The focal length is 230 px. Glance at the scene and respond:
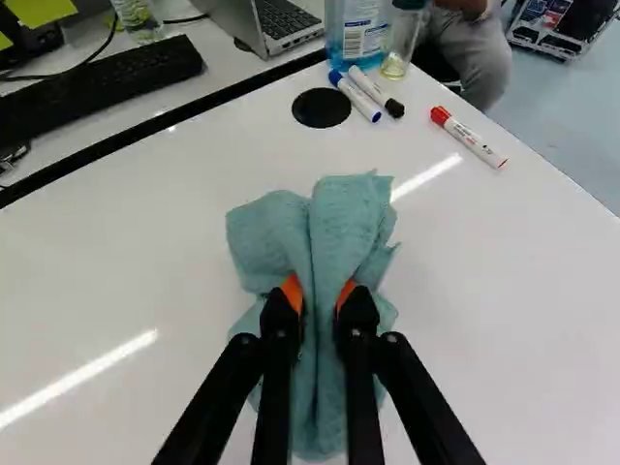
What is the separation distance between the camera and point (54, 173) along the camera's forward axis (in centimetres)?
31.5

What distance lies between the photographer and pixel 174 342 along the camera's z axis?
0.721 ft

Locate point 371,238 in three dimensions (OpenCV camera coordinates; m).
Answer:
(0.031, -0.001, 0.137)

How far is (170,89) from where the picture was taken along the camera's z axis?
1.219ft

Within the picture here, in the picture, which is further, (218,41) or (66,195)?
(218,41)

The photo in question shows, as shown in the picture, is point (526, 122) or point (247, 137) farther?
point (526, 122)

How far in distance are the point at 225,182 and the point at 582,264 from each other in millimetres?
424

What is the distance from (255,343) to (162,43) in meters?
0.534

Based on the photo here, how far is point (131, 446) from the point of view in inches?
7.27

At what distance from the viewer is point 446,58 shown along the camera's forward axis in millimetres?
930

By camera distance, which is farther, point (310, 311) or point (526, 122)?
point (526, 122)

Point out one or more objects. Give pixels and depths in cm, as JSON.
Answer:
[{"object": "black-capped marker", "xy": [376, 91], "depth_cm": 34.3}]

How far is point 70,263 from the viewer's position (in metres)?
0.255

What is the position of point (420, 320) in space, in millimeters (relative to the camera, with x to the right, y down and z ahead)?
(100, 77, 225)

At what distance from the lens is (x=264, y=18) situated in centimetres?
42.1

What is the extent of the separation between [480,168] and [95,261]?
47.9 cm

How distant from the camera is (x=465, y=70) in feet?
2.904

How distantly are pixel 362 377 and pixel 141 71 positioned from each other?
0.505 metres
